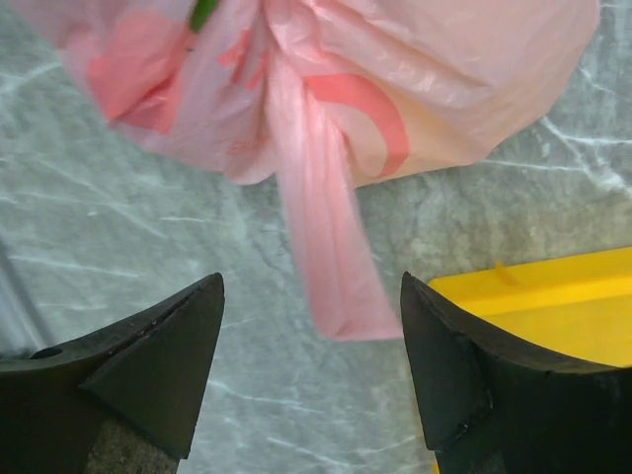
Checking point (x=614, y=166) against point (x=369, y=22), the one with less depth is point (x=369, y=22).
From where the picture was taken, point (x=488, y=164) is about twenty-six centimetres away.
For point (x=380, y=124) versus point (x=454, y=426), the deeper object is point (x=380, y=124).
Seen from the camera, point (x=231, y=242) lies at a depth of twenty-eight centimetres.
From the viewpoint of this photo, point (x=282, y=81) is fourteen centimetres away.
